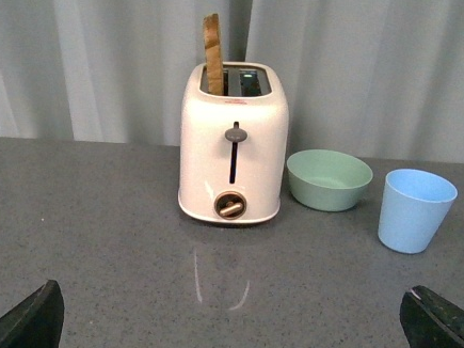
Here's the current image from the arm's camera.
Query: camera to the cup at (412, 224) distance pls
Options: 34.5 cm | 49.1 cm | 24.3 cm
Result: 49.1 cm
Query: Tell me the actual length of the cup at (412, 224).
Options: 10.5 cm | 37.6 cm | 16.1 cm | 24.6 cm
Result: 10.5 cm
